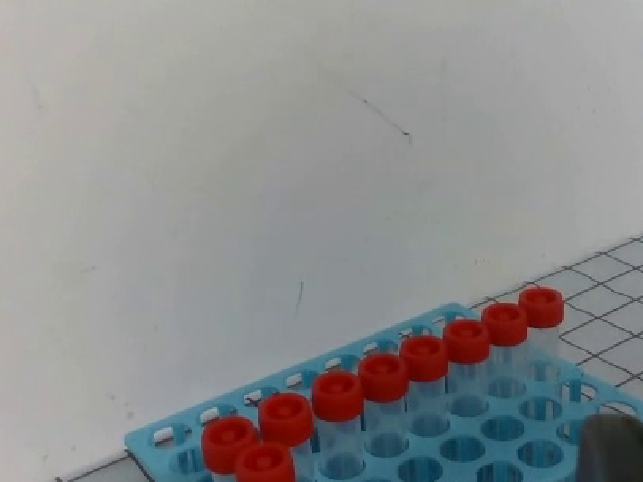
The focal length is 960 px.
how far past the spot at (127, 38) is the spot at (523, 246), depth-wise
Approx. 26.3 centimeters

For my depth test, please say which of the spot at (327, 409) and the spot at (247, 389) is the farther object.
The spot at (247, 389)

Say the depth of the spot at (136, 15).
Approx. 58.5 centimeters

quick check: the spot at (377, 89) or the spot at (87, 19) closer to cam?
The spot at (87, 19)

